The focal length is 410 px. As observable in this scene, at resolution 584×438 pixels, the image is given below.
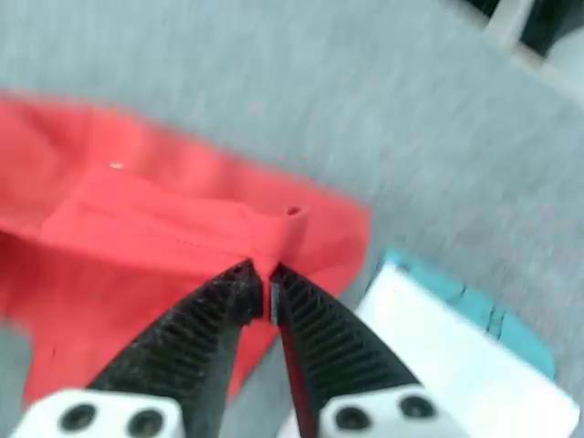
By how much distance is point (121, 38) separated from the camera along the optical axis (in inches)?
10.92

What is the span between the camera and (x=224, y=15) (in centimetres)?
29.2

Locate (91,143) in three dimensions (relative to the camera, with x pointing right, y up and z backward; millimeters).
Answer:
(-118, 43, -251)

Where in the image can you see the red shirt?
(156, 229)

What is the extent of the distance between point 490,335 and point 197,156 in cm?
24.0

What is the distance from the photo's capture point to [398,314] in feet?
0.916

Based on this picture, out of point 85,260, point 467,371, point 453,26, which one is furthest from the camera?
point 453,26

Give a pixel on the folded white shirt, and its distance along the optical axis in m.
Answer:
(429, 357), 0.280 m

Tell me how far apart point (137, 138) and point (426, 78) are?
22.0 centimetres

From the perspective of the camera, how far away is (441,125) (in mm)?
325

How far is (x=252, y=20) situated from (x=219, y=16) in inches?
0.91

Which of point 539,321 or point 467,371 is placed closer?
point 467,371

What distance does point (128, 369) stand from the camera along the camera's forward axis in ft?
0.284

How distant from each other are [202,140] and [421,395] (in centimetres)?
24.0

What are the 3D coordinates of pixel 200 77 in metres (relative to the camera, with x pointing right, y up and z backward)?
(-0.060, 0.095, -0.288)

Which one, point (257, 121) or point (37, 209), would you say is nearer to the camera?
point (37, 209)

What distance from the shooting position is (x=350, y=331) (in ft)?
0.337

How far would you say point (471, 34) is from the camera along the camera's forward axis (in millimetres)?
332

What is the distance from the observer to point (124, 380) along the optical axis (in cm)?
8.3
